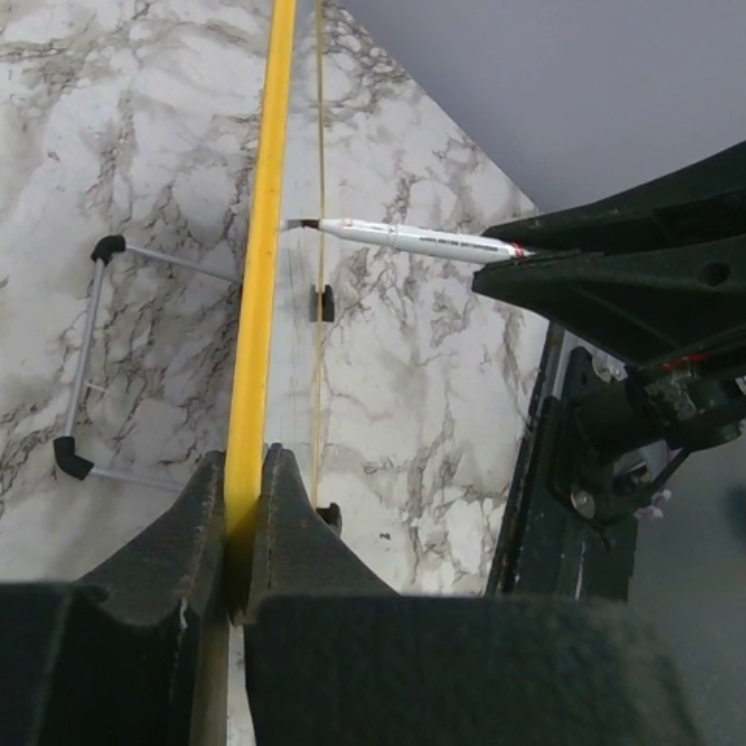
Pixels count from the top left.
Find: distance between gripper tips and the marker.
[A] 15 cm [B] 25 cm [C] 9 cm
A
